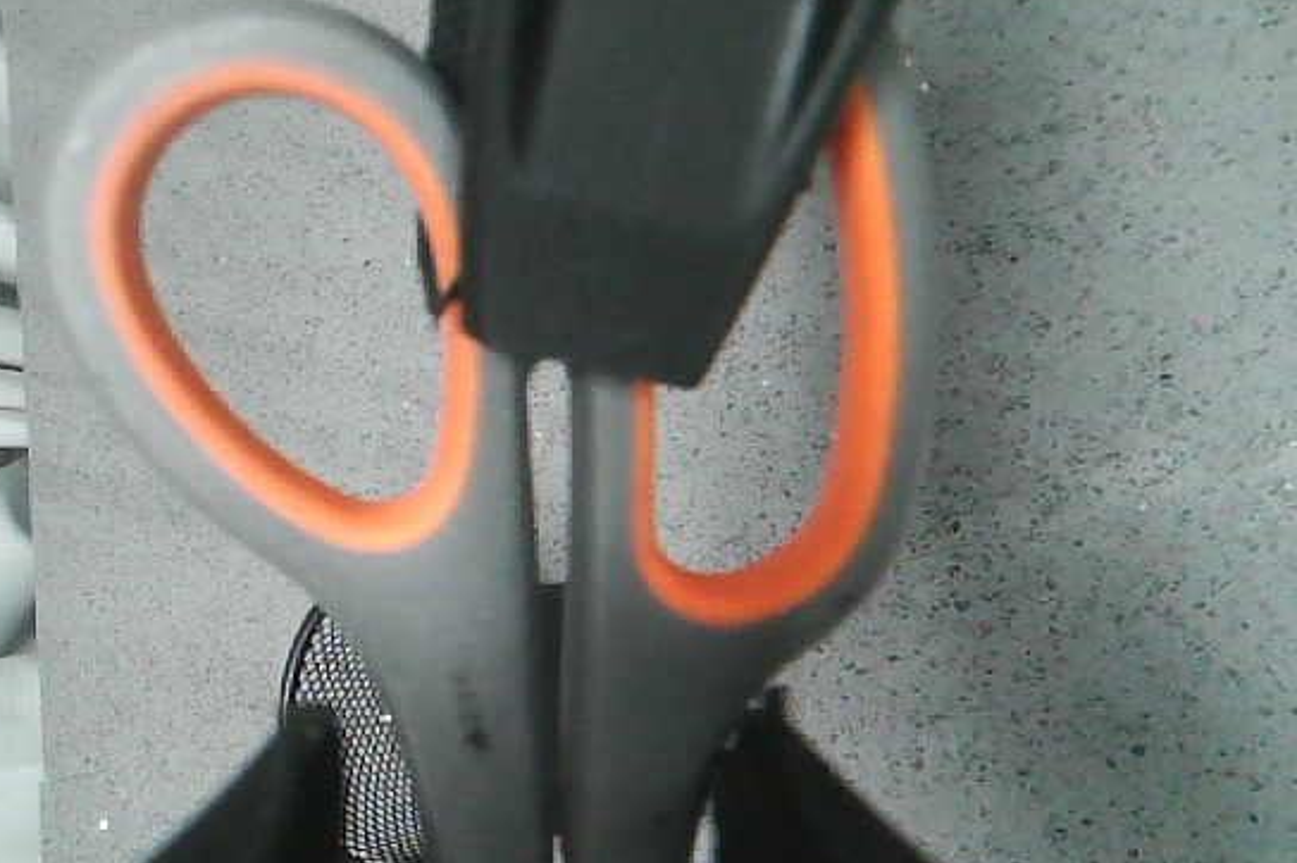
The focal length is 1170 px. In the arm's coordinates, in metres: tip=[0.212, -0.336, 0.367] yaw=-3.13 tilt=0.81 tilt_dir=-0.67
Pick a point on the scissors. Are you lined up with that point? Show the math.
Scissors: pixel (489, 652)
Where the gripper would land if it went straight down: (531, 792)
Error right in the picture ≈ 0.010 m, after correcting for the viewing angle (in raw pixels, the point is left of the landing spot)
Error up in the picture ≈ 0.015 m
Picture right, in the arm's axes = (cos(yaw), sin(yaw)) = (cos(-3.13), sin(-3.13)) = (-1.000, -0.012)
Picture up, in the arm's axes = (-sin(yaw), cos(yaw)) = (0.012, -1.000)
Move = error right × picture right + error up × picture up = 0.010 × (-1.000, -0.012) + 0.015 × (0.012, -1.000) = (-0.010, -0.015) m
Goal = tip + move = (0.212, -0.336) + (-0.010, -0.015) = (0.202, -0.351) m
Length of the move = √((-0.010)² + (-0.015)²) = 0.018 m
Lined up (within 0.02 m)? 0.018 < 0.02, so yes
